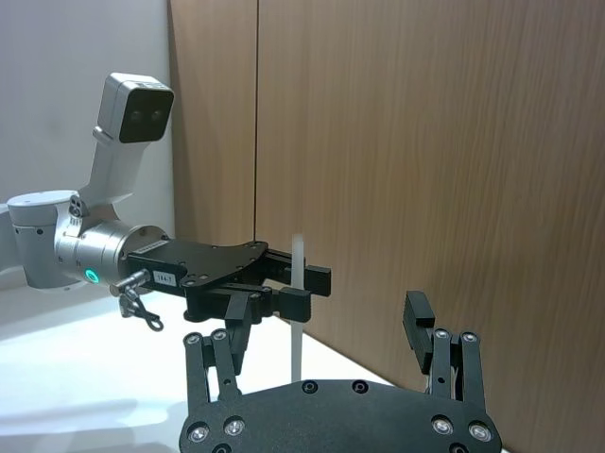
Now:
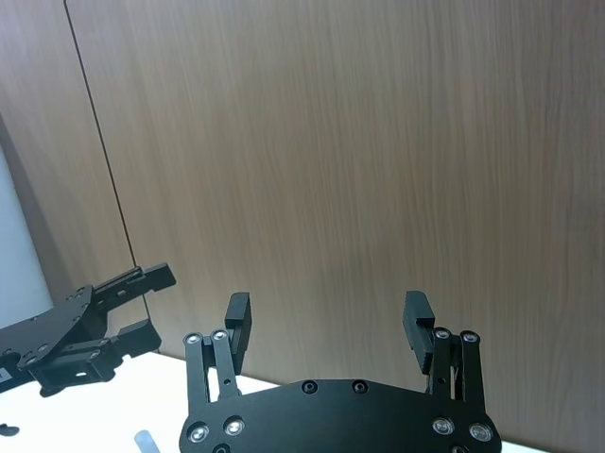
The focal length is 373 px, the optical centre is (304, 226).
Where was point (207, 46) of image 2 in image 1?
[383, 22]
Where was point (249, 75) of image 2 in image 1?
[419, 55]
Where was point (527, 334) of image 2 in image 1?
out of view
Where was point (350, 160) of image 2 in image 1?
[506, 160]
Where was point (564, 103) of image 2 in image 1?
out of view
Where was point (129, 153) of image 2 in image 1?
[278, 113]
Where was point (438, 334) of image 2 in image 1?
on the gripper
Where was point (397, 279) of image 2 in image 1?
[524, 295]
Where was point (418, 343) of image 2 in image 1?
on the gripper
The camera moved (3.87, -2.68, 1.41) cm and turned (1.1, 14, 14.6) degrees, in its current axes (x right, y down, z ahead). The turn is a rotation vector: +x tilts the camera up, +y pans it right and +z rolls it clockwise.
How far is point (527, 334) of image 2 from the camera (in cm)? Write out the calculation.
Same point in image 1: out of view, so can't triangulate
Depth by eye: about 36.0 cm
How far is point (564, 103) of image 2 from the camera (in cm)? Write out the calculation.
Same point in image 1: out of view, so can't triangulate
Depth by eye: about 29.6 cm
